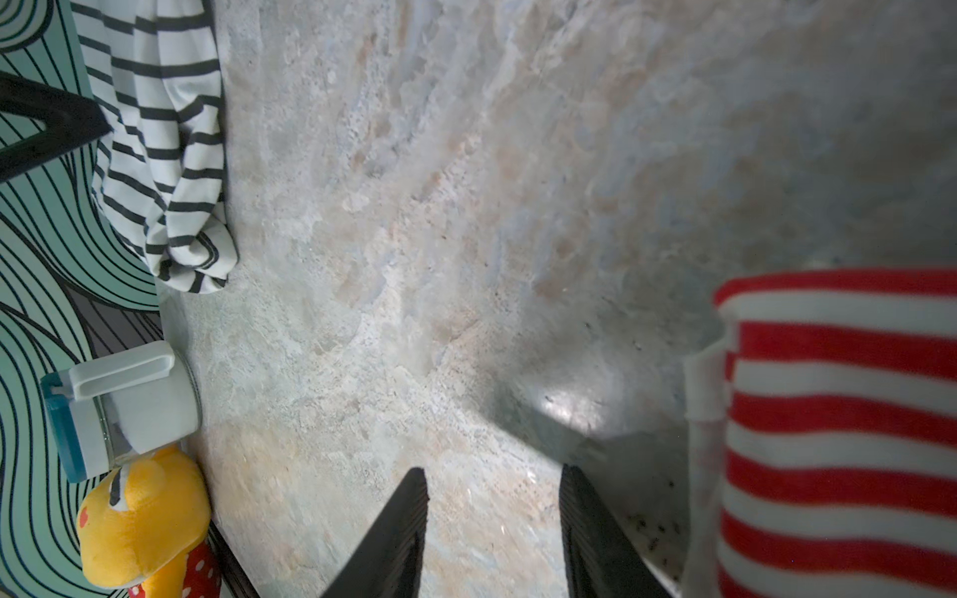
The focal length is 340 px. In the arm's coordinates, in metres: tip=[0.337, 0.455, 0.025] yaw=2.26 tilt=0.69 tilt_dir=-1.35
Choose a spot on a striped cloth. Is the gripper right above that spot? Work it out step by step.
Striped cloth: at (147, 42)
Going straight down, the gripper lands at: (515, 458)
Gap right in the image ≈ -0.190 m
Gap up in the image ≈ 0.151 m
Image right, in the arm's axes = (cos(yaw), sin(yaw)) = (cos(2.26), sin(2.26)) = (-0.636, 0.772)
Image up, in the arm's axes = (-sin(yaw), cos(yaw)) = (-0.772, -0.636)
Move = gap right × image right + gap up × image up = -0.190 × (-0.636, 0.772) + 0.151 × (-0.772, -0.636) = (0.004, -0.243) m
Goal = tip + move = (0.337, 0.455) + (0.004, -0.243) = (0.341, 0.212) m
Length of the move = √(0.004² + (-0.243)²) = 0.243 m
Lined up (within 0.02 m)? 0.243 ≥ 0.02, so no
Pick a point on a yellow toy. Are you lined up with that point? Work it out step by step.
Yellow toy: at (144, 514)
Going straight down, the gripper lands at: (515, 458)
Gap right in the image ≈ -0.341 m
Gap up in the image ≈ -0.158 m
Image right, in the arm's axes = (cos(yaw), sin(yaw)) = (cos(2.26), sin(2.26)) = (-0.636, 0.772)
Image up, in the arm's axes = (-sin(yaw), cos(yaw)) = (-0.772, -0.636)
Move = gap right × image right + gap up × image up = -0.341 × (-0.636, 0.772) + (-0.158) × (-0.772, -0.636) = (0.339, -0.163) m
Goal = tip + move = (0.337, 0.455) + (0.339, -0.163) = (0.676, 0.292) m
Length of the move = √(0.339² + (-0.163)²) = 0.376 m
Lined up (within 0.02 m)? 0.376 ≥ 0.02, so no
